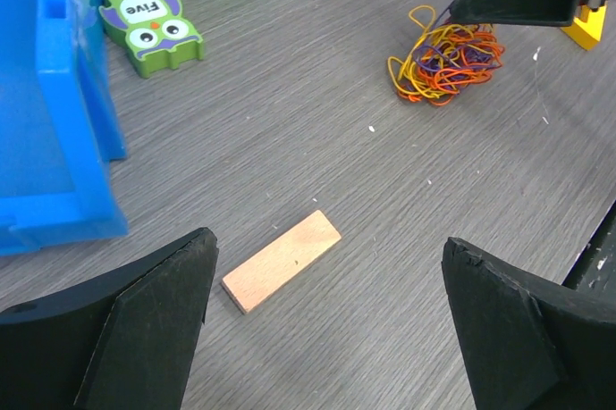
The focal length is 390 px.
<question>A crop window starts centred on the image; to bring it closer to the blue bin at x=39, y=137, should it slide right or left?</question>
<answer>Left</answer>
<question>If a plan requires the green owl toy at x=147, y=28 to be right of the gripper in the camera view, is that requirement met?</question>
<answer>No</answer>
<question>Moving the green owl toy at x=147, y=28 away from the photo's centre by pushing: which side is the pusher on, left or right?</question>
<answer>Right</answer>
